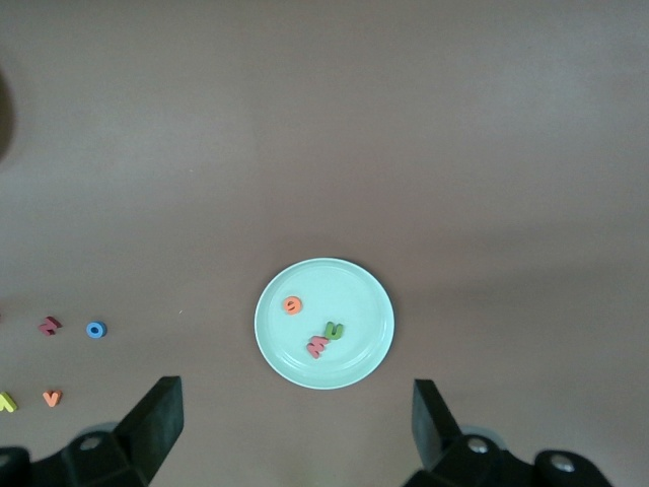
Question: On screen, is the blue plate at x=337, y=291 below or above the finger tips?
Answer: above

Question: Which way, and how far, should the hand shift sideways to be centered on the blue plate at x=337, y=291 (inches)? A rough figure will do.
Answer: 1 right

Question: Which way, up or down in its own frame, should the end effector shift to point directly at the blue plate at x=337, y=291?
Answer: down

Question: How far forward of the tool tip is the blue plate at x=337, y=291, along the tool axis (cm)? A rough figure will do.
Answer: 40

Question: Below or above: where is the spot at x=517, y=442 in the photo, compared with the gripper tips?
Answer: below

